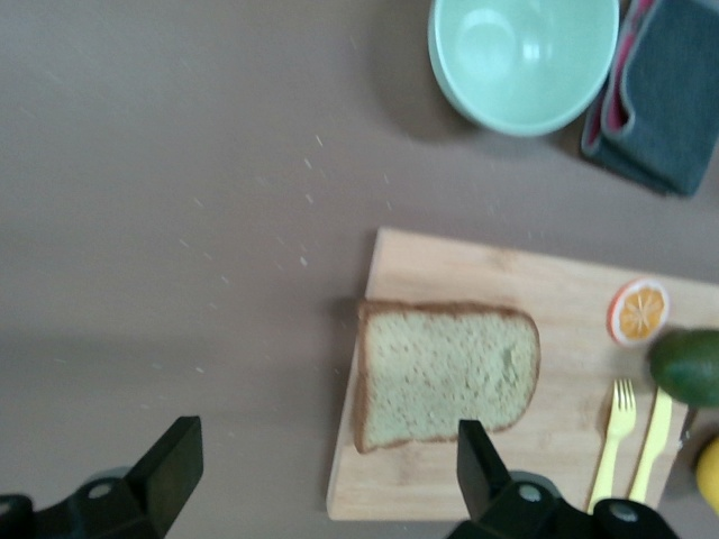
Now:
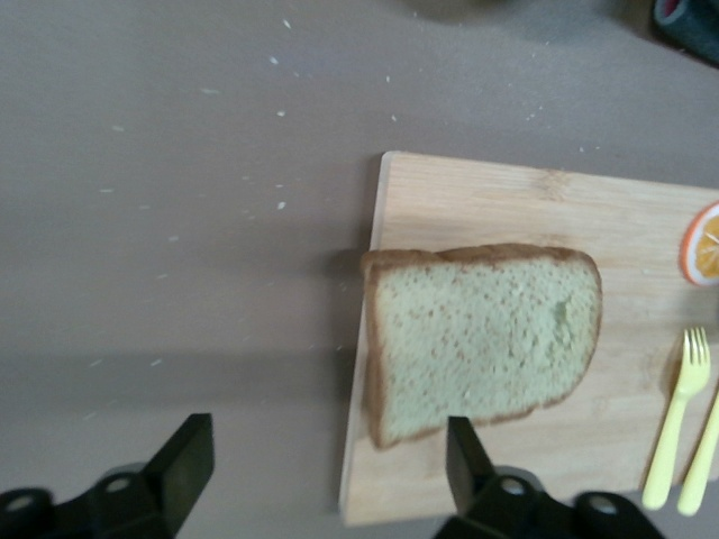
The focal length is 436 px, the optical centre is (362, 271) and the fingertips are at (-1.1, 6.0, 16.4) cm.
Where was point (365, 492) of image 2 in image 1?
[348, 491]
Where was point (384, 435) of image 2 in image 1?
[365, 441]
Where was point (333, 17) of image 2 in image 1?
[350, 137]
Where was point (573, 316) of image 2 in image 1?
[517, 360]
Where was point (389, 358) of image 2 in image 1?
[373, 379]
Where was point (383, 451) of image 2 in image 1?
[364, 456]
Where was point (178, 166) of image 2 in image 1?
[234, 230]
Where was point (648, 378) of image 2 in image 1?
[585, 419]
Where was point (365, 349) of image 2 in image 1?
[356, 373]
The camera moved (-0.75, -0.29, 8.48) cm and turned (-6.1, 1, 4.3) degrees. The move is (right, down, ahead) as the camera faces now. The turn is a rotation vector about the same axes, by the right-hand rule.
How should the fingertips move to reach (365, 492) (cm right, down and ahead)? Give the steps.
In image 1: (348, 491)
Lens distortion: small
Corrected for the turn = (348, 491) rotated by (6.1, -1, -4.3) degrees = (355, 436)
Disparity in y = 436 - 492 = -56 px
Pixels from centre = 436 - 271 = 165 px
Depth = (focal length · move down - pixels from centre · move ahead) / disparity = (436 · (-0.29) - 165 · 8.48) / (-56) = (-126.44 - 1399.2) / (-56) = -1525.64 / (-56) = 27.2 cm
Right of the camera ≈ 0.2 cm
Down from the camera ≈ 13.9 cm
Offset = (right, down, depth) - fingertips = (0.2, 13.9, 27.2) - (-1.1, 6.0, 16.4) = (1.3, 7.9, 10.8) cm
Would the fingertips close on that exact spot? no
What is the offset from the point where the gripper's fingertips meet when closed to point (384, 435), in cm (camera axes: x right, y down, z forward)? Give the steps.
In image 1: (365, 441)
Lens distortion: small
Corrected for the turn = (365, 441) rotated by (6.1, -1, -4.3) degrees = (368, 389)
Disparity in y = 389 - 435 = -46 px
Pixels from centre = 389 - 271 = 118 px
Depth = (focal length · move down - pixels from centre · move ahead) / disparity = (436 · (-0.29) - 118 · 8.48) / (-46) = (-126.44 - 1000.64) / (-46) = -1127.08 / (-46) = 24.5 cm
Right of the camera = (x - centre x) · depth / focal length = (384 - 362) · 24.5 / 436 = 1.2 cm
Down from the camera = (y - centre y) · depth / focal length = (435 - 271) · 24.5 / 436 = 9.2 cm
Offset = (right, down, depth) - fingertips = (1.2, 9.2, 24.5) - (-1.1, 6.0, 16.4) = (2.3, 3.2, 8.1) cm
Would the fingertips close on that exact spot? no
